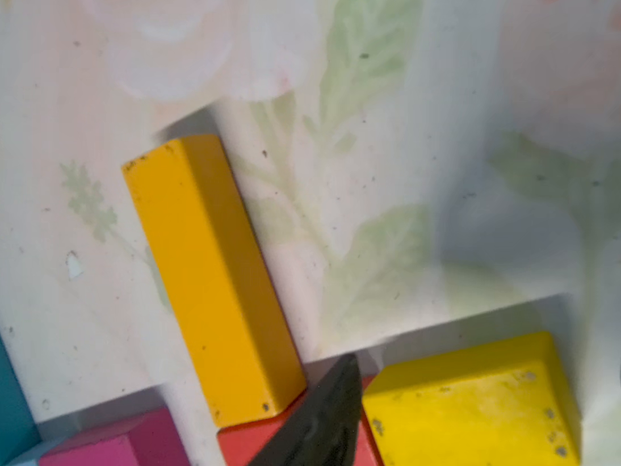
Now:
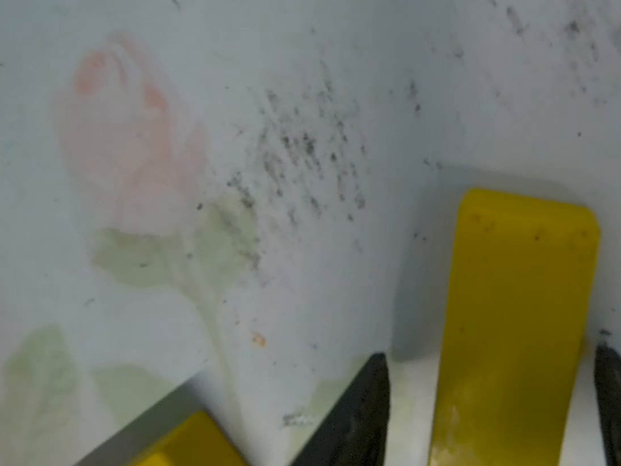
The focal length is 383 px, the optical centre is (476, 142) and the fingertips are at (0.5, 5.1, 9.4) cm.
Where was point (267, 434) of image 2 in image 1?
[603, 375]
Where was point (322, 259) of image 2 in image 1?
out of view
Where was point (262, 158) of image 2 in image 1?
out of view
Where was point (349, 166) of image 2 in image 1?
out of view
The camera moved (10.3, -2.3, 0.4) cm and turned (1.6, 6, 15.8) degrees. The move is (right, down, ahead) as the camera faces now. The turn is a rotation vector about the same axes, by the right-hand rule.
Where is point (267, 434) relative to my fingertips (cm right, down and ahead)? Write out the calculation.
Same point in image 1: (603, 375)
Lens distortion: small
Without the rotation = (603, 375) rotated by (-1.6, -6, -15.8) degrees = (620, 343)
Shift in x = 620 - 267 = 353 px
Pixels from centre = 620 - 476 = 144 px
Depth = (focal length · move right - pixels from centre · move ahead) / shift = (383 · 10.3 - 144 · 0.4) / 353 = (3944.9 - 57.6) / 353 = 3887.3 / 353 = 11.0 cm
Right of the camera ≈ -6.0 cm
Down from the camera ≈ 7.9 cm
Offset = (right, down, depth) - fingertips = (-6.0, 7.9, 11.0) - (0.5, 5.1, 9.4) = (-6.5, 2.8, 1.6) cm
Between the fingers? no
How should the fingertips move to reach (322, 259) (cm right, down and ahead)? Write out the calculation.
Same point in image 1: out of view, so can't triangulate
Depth ≈ 10.1 cm
Right of the camera ≈ -4.1 cm
Down from the camera ≈ 2.9 cm
Offset = (right, down, depth) - fingertips = (-4.1, 2.9, 10.1) - (0.5, 5.1, 9.4) = (-4.6, -2.2, 0.7) cm
Between the fingers? no
